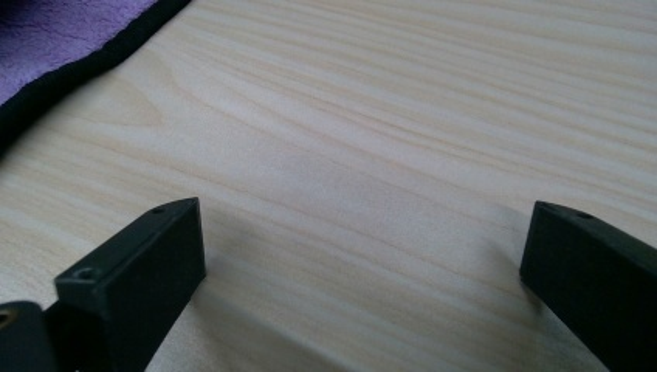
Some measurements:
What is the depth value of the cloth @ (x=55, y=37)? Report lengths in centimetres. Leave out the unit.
13.9
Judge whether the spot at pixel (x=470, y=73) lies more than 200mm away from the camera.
nope
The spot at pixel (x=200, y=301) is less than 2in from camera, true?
nope
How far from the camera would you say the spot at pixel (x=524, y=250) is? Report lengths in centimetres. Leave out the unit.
9.1
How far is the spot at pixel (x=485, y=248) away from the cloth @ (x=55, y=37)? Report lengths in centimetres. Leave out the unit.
18.3
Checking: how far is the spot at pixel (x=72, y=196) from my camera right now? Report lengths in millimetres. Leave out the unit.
108
